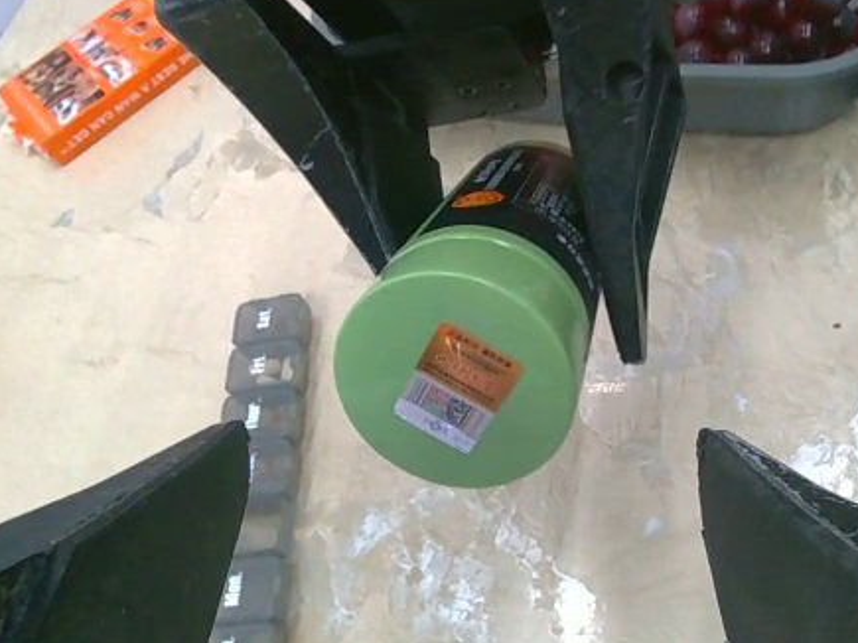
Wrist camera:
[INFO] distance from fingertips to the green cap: 1.9 cm.
